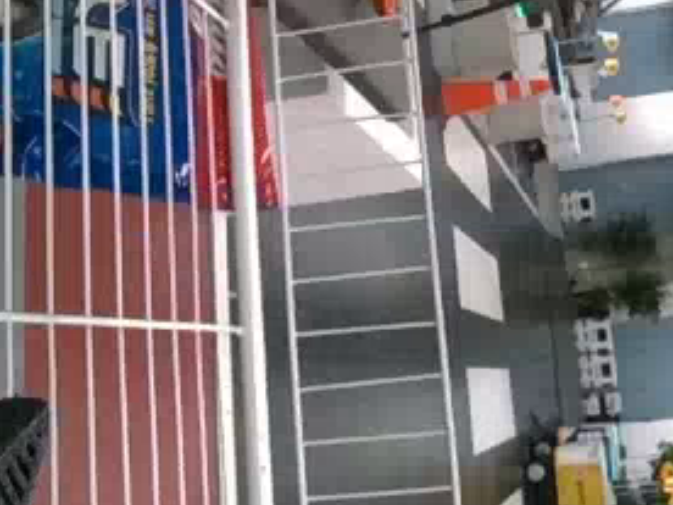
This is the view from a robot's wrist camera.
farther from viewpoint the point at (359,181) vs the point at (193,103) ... The point at (359,181)
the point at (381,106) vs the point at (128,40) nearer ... The point at (128,40)
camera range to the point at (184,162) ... 0.492 m
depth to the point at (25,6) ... 0.459 m
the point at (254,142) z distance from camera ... 0.510 m
